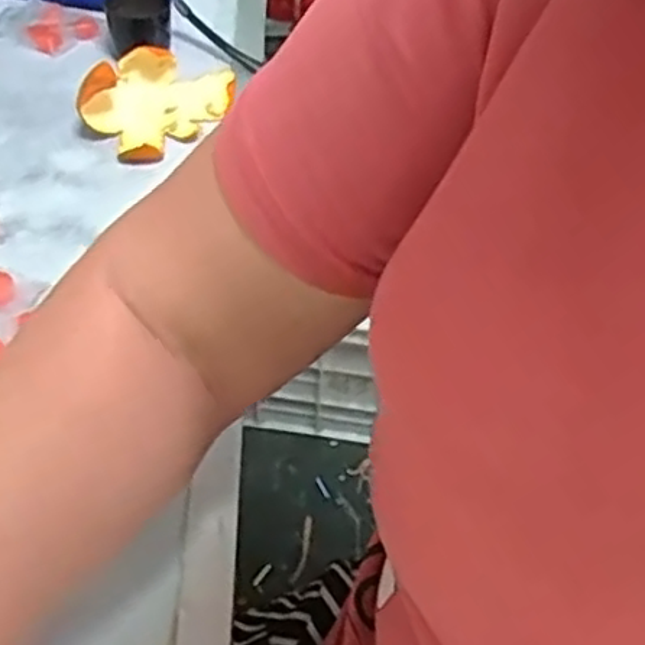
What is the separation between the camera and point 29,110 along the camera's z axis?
0.648 m

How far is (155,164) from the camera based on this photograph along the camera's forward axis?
0.612 m

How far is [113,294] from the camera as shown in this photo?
11.75 inches

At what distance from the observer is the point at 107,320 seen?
298mm

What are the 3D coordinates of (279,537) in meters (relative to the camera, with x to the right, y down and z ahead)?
(-0.058, 0.284, 1.108)

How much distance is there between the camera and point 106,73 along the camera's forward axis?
60.3 cm

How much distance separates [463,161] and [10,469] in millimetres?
184

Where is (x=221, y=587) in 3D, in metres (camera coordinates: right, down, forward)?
(-0.048, 0.125, 0.393)

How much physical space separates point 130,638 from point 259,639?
0.106 meters

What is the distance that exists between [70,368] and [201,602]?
0.489ft

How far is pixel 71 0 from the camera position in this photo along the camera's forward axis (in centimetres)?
77.3

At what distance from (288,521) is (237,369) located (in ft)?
2.778

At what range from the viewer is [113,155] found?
2.022 ft

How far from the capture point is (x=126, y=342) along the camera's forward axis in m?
0.300

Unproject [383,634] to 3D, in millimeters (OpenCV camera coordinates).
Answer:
(24, 126, 340)

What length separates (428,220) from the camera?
0.218 meters

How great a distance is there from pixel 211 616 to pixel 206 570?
0.85 inches
